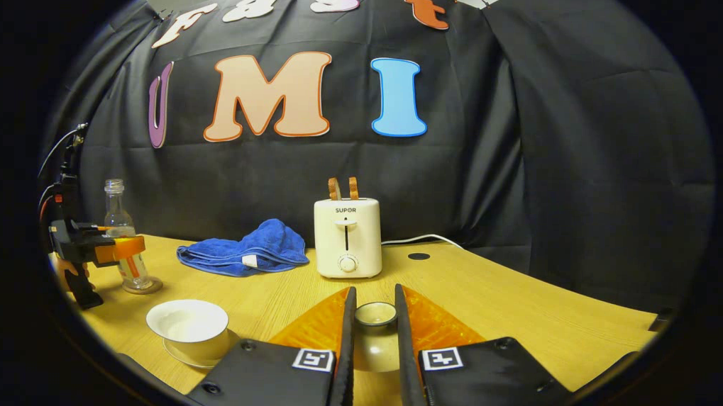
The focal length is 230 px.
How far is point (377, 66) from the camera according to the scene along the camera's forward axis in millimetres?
625

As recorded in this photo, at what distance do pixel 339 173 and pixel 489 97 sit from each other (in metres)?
0.63

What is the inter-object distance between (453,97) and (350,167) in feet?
1.48

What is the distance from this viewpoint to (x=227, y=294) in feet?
1.09

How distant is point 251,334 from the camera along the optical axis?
0.740ft

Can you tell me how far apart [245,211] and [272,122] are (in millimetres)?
311

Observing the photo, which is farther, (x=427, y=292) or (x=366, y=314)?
(x=427, y=292)

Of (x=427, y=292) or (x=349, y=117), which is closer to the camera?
(x=427, y=292)

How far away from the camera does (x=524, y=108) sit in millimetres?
606

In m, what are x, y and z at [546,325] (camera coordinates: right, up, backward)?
(0.236, -0.191, -0.182)

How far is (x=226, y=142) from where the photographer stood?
578 mm

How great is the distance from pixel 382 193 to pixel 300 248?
1.025ft

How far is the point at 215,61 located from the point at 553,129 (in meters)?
1.17

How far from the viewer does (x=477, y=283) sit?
1.228 feet

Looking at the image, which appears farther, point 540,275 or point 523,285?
point 540,275

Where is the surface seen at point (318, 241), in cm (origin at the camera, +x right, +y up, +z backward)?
(-9.0, -9.2, -46.1)

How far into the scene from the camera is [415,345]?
0.08 m

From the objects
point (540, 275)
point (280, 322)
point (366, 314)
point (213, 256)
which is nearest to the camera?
point (366, 314)

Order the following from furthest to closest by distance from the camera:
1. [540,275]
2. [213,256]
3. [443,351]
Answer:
1. [540,275]
2. [213,256]
3. [443,351]

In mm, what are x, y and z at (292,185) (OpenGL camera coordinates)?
(-203, 57, -646)

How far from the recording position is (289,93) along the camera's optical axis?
58.8 cm

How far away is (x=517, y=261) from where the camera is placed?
66.6 centimetres

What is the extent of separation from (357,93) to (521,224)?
2.473 feet
